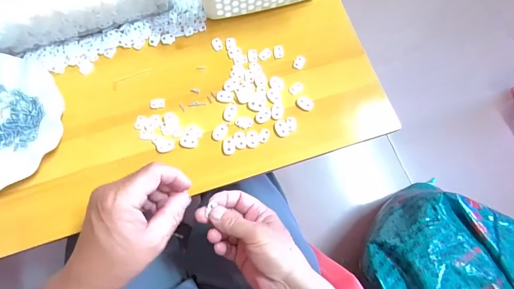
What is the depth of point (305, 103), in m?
0.402
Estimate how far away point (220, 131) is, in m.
0.390
